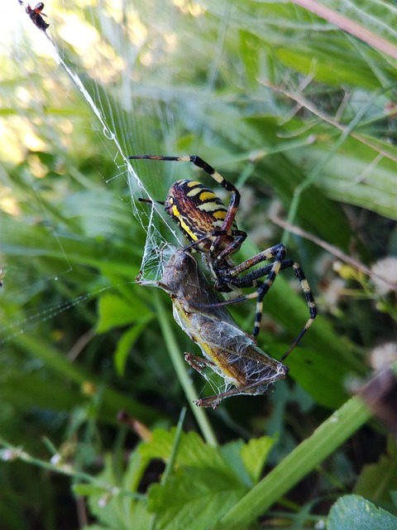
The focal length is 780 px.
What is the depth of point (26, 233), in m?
0.154
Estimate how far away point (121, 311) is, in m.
0.154
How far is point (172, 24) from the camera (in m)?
0.186
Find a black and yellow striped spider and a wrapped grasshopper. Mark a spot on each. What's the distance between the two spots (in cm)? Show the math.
Black and yellow striped spider: pixel (227, 239), depth ≈ 13.1 cm
Wrapped grasshopper: pixel (216, 333), depth ≈ 10.4 cm
Gap across the image ≈ 1.4 cm
Depth gap = 13.1 − 10.4 = 2.7 cm
Total distance = √(gap across the image² + depth gap²) = √(1.4² + 2.7²) = 3.0 cm
